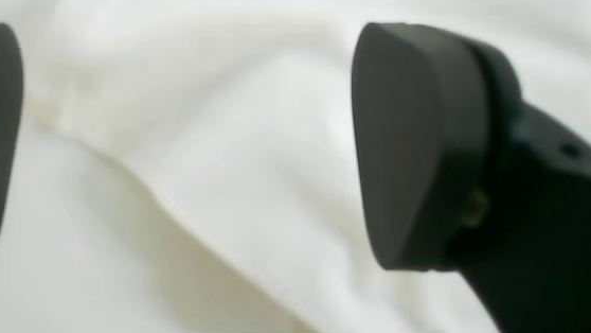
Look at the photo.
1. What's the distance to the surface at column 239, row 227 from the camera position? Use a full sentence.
Along the camera's viewing axis, the surface at column 239, row 227 is 8.0 in out.
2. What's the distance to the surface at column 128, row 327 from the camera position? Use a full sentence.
Along the camera's viewing axis, the surface at column 128, row 327 is 8.4 in out.
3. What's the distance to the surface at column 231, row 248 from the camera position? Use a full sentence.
Along the camera's viewing axis, the surface at column 231, row 248 is 8.0 in out.
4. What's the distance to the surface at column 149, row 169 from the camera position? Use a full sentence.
Along the camera's viewing axis, the surface at column 149, row 169 is 8.0 in out.
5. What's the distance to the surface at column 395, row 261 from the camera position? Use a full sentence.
Along the camera's viewing axis, the surface at column 395, row 261 is 3.6 in out.
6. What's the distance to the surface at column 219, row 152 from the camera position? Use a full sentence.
Along the camera's viewing axis, the surface at column 219, row 152 is 7.9 in out.
